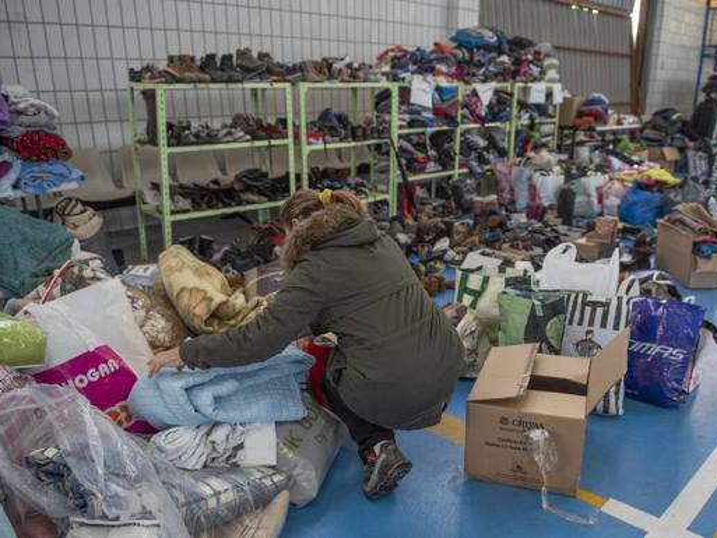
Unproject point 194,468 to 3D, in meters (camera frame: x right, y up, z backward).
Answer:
(-0.56, -0.69, -2.08)

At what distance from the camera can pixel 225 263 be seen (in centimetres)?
404

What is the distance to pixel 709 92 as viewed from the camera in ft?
32.3

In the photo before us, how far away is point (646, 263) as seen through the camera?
14.7ft

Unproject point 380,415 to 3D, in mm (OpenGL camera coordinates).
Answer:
(82, -530, -2149)

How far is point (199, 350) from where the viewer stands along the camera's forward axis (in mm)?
2014

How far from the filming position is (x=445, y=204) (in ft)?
20.6

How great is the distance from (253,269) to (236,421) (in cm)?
178

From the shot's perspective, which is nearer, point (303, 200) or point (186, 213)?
point (303, 200)

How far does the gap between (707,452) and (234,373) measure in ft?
6.42

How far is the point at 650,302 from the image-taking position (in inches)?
107

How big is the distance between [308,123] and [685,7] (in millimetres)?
10533

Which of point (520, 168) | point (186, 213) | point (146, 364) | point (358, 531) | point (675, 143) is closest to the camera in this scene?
point (358, 531)

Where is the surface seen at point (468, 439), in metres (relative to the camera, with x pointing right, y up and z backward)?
(0.43, -0.66, -2.27)

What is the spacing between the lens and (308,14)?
237 inches

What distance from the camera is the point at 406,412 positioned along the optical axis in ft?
7.03

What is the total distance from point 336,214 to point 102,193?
11.2 ft

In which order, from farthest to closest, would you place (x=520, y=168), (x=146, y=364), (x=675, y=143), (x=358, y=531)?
(x=675, y=143) > (x=520, y=168) > (x=146, y=364) > (x=358, y=531)

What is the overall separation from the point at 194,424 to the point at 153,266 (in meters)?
1.61

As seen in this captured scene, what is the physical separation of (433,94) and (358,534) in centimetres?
513

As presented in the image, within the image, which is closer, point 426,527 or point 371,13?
point 426,527

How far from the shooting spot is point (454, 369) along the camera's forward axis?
2.22 m

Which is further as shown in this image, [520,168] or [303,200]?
[520,168]
